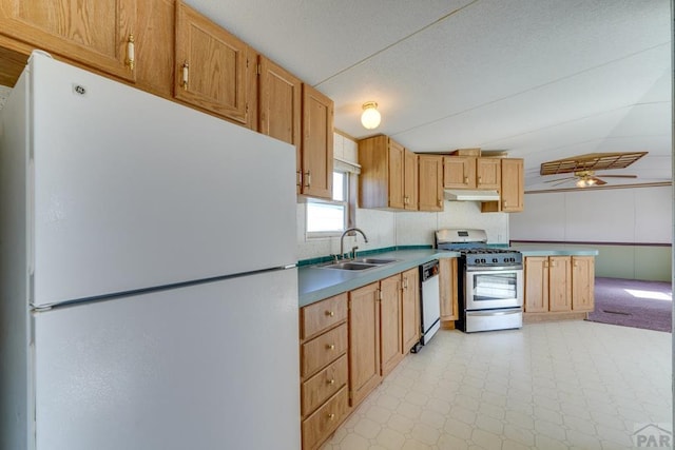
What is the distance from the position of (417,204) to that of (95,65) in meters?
3.18

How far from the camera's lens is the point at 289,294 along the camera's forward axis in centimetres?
112

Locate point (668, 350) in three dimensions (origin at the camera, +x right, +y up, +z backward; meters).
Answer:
(3.14, -1.19, -2.66)

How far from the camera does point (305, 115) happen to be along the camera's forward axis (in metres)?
1.90

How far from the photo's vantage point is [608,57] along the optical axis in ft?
5.92

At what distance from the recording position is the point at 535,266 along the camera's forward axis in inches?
140

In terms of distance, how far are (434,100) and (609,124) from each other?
7.58 feet

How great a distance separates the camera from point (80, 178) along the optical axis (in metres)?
0.59

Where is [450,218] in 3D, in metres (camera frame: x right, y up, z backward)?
(1.66, 0.09, -4.10)

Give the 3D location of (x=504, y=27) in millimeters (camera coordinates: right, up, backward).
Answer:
(892, 1052, -1493)

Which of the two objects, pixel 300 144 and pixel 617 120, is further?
pixel 617 120

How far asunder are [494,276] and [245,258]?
3.27m

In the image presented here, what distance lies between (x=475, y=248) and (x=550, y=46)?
8.89ft

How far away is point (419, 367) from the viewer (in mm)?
2465

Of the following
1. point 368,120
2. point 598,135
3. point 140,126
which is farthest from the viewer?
point 598,135

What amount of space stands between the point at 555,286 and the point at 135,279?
4453mm

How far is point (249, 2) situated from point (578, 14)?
5.33 ft

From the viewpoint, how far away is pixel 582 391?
81.4 inches

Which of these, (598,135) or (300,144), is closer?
(300,144)

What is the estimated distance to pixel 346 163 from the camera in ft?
9.44

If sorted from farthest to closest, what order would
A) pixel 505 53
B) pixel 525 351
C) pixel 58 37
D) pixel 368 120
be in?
pixel 525 351, pixel 368 120, pixel 505 53, pixel 58 37

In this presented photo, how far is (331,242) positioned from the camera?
8.91ft

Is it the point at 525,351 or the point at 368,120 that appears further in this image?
the point at 525,351
